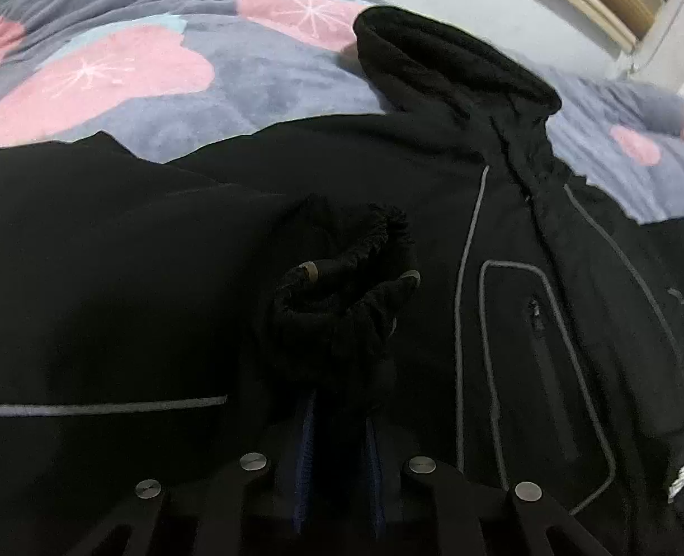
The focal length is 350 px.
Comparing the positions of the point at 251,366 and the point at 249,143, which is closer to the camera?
the point at 251,366

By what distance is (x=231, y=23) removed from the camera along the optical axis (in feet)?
1.104

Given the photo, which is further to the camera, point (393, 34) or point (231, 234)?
point (393, 34)

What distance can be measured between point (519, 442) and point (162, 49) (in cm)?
45.7

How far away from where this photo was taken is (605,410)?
0.184 metres

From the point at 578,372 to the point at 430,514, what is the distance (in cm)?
20.5

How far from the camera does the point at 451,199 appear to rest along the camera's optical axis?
9.41 inches

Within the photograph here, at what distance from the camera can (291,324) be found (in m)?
0.104

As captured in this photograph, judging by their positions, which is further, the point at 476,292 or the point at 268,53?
the point at 268,53

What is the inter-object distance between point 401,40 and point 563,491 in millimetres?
435

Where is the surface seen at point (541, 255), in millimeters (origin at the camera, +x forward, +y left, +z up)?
(248, -162, 21)

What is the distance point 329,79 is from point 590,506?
16.68 inches

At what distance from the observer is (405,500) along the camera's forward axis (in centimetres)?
6.3

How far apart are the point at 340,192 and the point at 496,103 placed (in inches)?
11.90

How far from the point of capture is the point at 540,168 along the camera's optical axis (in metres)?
0.312

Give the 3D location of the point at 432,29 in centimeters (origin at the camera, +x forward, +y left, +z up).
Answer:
(31.8, -10.4, 29.2)

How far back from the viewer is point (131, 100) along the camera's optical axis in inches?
8.84

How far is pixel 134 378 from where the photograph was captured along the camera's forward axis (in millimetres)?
108

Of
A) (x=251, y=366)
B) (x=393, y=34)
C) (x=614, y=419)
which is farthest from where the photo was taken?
(x=393, y=34)

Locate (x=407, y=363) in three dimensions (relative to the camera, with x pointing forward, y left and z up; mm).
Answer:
(164, -32, -42)

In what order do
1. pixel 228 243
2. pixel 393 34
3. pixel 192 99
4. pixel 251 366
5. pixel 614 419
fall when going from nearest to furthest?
pixel 251 366, pixel 228 243, pixel 614 419, pixel 192 99, pixel 393 34

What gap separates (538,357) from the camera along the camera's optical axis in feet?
0.624

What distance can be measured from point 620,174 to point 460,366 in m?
0.591
